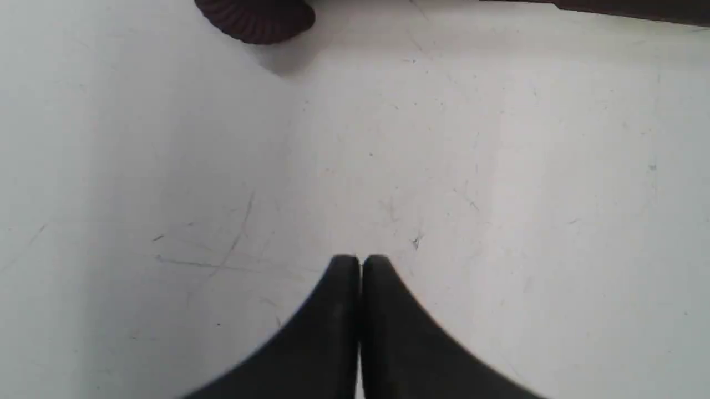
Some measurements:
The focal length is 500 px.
If I'm looking through this camera, how far away is the surface at (650, 71)? Report lengths in cm. Digits only.
Answer:
20
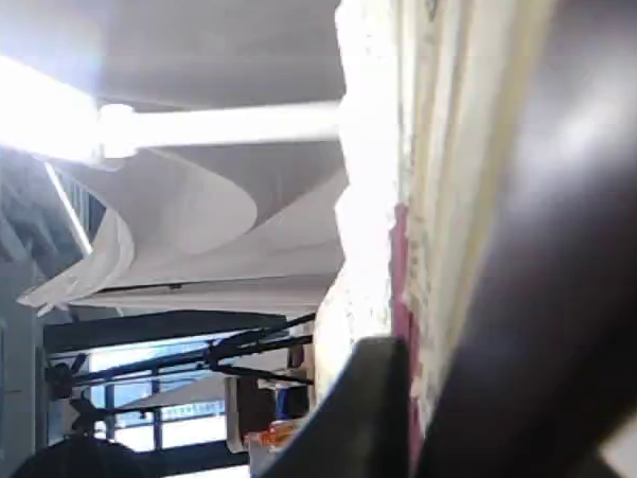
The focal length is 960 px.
If I'm looking through this camera, how far away is the surface at (160, 302)? Report lengths in cm. Digits only.
Answer:
320
